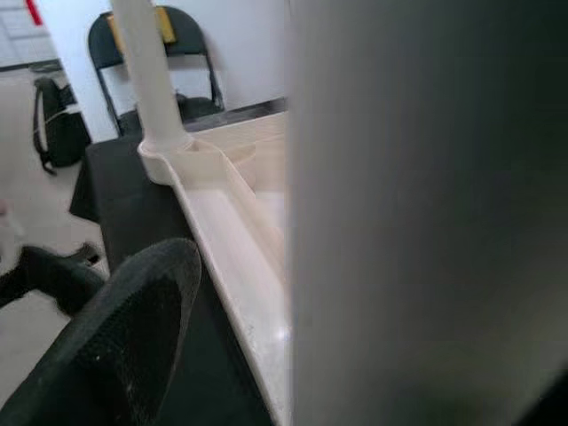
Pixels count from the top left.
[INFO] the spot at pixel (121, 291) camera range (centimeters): 7.1
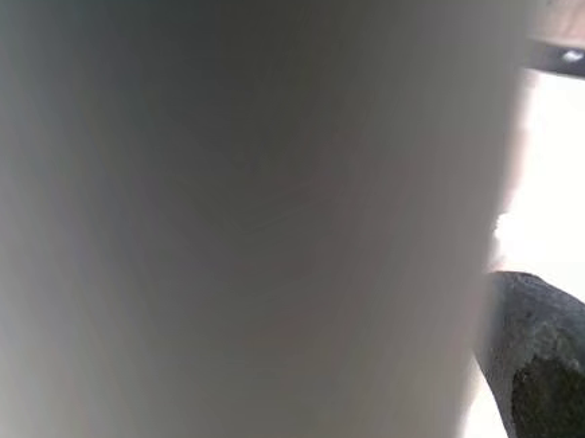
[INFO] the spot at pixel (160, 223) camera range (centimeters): 4.5
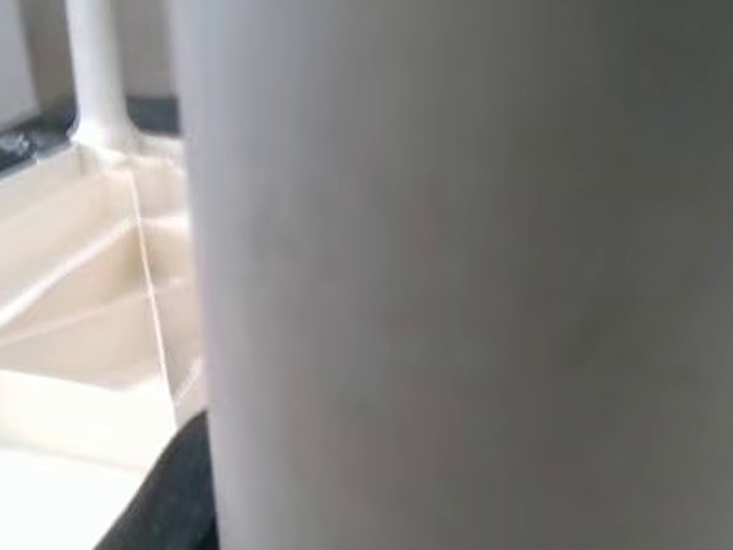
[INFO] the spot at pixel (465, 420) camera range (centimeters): 5.0
